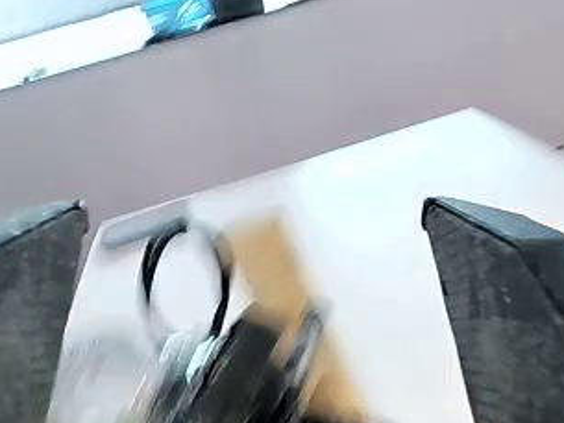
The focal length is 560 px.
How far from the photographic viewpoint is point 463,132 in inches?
36.68

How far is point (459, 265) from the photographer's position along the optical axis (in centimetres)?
9.0

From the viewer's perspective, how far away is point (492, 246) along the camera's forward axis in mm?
79

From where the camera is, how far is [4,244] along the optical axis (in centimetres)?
7.1

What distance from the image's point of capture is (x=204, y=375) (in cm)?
26.3

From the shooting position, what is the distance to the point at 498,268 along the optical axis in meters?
0.08

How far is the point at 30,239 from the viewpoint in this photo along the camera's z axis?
0.253ft

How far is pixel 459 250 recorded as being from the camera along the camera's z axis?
0.296 feet
